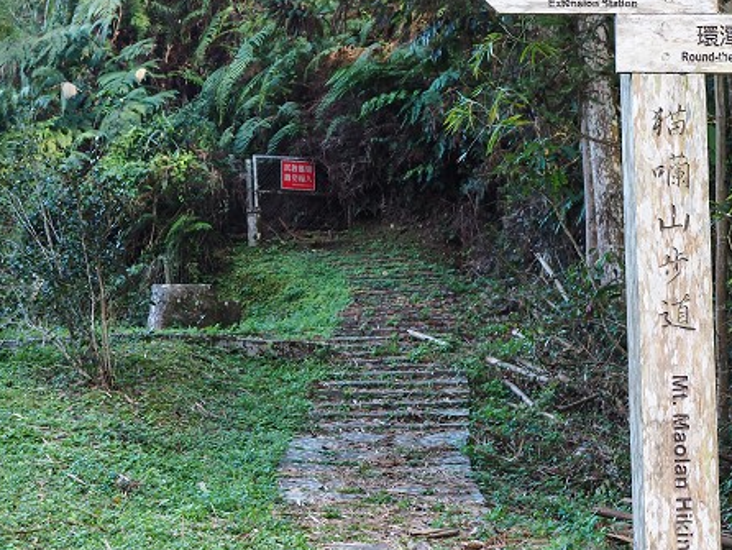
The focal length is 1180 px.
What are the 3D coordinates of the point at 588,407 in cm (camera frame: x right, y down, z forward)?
(131, 78, 694)

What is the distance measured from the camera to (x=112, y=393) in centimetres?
787

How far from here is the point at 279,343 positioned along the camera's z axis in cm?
973

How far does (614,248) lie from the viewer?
7.87 meters

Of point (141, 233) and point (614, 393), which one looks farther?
point (141, 233)

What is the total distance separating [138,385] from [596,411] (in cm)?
317

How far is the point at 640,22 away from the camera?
8.87 feet

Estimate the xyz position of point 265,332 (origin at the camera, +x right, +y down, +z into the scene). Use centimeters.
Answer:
(-86, 49, 1032)

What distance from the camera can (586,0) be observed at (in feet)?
8.88

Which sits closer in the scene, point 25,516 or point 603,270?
point 25,516

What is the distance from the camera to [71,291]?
8.02 metres

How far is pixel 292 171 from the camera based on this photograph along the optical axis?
13963mm

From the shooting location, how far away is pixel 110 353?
8260 mm

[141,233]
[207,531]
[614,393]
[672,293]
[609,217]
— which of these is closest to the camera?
[672,293]

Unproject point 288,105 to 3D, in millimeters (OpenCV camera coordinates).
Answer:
(-947, -2057, 14409)

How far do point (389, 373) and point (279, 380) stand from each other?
32.6 inches

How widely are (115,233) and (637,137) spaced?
6737mm

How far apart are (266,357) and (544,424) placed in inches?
122

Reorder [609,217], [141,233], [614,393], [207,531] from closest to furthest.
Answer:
[207,531]
[614,393]
[609,217]
[141,233]

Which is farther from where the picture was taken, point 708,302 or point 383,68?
point 383,68

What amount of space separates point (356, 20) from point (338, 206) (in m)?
2.50

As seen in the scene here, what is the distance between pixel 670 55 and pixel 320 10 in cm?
1237

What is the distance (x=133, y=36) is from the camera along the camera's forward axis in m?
15.3
